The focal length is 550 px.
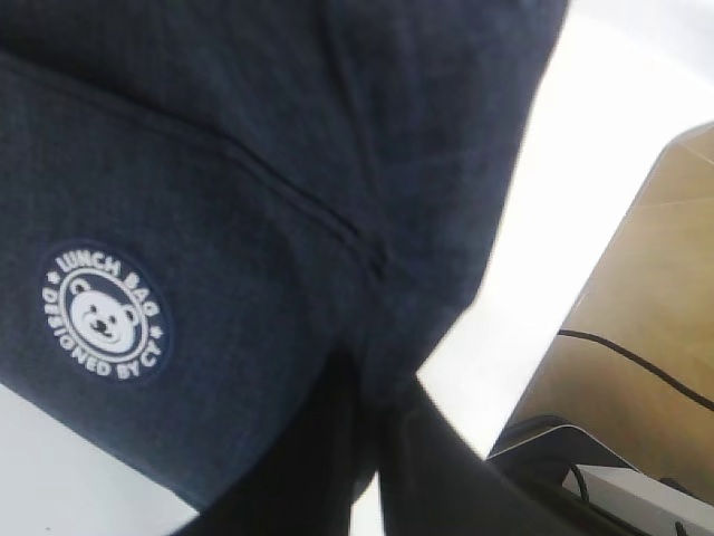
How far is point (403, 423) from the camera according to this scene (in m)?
0.088

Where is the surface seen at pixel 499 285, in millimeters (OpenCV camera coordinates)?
(70, 18, 272)

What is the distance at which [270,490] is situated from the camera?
0.070m

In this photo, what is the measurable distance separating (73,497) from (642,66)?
361 mm

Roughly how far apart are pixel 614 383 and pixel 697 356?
0.170 m

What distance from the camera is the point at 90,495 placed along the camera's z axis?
209mm

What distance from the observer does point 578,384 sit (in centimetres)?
98.2

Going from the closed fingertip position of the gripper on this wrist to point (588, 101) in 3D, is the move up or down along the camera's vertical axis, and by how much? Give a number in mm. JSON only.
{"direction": "up", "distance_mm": 120}

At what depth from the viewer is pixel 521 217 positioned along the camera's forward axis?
0.931 feet

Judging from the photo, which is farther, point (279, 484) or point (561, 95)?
point (561, 95)

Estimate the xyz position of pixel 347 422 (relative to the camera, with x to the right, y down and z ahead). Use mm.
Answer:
(-2, 28, 89)

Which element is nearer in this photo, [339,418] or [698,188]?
[339,418]

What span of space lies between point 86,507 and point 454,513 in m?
0.193

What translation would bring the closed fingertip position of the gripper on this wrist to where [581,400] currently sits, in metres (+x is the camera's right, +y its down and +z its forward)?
(0.393, 0.230, 0.855)

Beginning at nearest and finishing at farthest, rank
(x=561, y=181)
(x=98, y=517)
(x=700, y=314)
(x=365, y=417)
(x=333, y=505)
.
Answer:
(x=333, y=505) < (x=365, y=417) < (x=98, y=517) < (x=561, y=181) < (x=700, y=314)

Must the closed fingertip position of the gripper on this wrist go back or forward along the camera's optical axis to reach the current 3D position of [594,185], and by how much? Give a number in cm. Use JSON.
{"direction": "forward", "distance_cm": 17.4}

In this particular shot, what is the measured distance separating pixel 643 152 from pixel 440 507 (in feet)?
0.965

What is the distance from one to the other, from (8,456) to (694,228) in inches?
47.01

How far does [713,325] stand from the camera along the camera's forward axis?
3.402 feet

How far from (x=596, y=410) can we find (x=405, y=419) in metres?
1.008

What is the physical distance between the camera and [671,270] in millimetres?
1058

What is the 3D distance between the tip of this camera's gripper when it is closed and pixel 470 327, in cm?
15.5

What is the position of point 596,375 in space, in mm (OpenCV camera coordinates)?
(429, 226, 991)

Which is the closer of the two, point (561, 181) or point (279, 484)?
point (279, 484)

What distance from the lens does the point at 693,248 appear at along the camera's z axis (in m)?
1.078

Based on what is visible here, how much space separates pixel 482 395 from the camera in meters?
0.256

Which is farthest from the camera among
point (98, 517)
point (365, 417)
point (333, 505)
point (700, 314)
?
point (700, 314)
